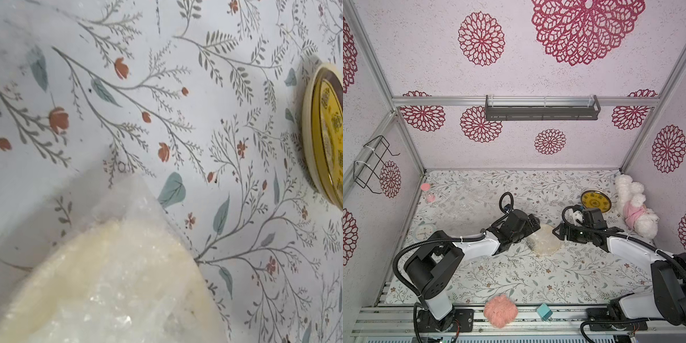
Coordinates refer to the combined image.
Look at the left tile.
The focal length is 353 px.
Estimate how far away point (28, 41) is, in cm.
15.9
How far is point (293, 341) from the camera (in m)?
0.321
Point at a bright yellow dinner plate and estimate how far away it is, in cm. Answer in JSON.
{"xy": [335, 138], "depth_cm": 41.4}
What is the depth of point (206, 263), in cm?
23.8
